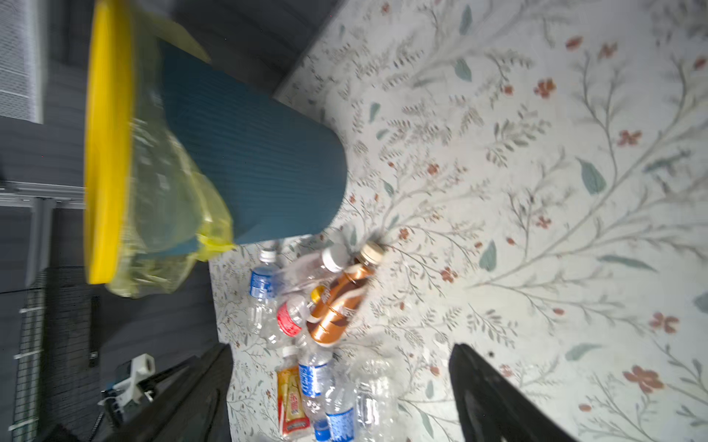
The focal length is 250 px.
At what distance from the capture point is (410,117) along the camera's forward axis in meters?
0.343

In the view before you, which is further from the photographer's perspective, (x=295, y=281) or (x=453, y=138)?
(x=295, y=281)

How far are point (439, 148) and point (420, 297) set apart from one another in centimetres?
18.3

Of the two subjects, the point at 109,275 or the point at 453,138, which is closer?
the point at 109,275

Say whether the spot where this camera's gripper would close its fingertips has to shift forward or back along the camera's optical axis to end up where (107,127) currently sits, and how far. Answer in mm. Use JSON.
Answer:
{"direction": "forward", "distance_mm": 80}

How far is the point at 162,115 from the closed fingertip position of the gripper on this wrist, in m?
0.215

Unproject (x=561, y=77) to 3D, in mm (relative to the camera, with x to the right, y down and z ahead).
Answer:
(210, -124, 237)

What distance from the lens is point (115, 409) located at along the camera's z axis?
0.374 meters

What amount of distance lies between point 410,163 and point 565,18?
0.193m

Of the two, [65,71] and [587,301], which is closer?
[587,301]

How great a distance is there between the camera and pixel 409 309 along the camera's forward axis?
338 millimetres

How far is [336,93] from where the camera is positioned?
44.0cm

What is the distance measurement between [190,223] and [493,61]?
0.356 m

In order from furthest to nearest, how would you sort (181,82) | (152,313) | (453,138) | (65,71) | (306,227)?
1. (152,313)
2. (65,71)
3. (306,227)
4. (453,138)
5. (181,82)

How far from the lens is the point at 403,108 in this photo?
350mm

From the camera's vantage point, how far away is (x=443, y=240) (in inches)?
12.15

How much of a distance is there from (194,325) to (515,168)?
0.910m

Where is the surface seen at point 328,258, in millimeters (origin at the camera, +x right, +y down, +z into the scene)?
(-21, 60, 371)

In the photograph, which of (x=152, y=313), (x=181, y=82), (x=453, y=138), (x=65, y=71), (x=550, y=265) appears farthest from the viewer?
(x=152, y=313)

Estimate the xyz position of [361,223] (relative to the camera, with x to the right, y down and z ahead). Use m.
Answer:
(0.031, 0.011, 0.397)

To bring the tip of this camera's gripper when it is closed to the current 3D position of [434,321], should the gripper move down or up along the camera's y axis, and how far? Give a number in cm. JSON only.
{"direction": "down", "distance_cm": 7.6}

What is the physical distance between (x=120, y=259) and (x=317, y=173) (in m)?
0.235

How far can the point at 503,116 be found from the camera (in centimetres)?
26.8

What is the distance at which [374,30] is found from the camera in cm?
38.7

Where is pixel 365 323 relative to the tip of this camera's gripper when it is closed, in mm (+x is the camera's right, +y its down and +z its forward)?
(38, 108, 293)

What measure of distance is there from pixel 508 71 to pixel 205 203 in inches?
13.32

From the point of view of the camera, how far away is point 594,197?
0.722 feet
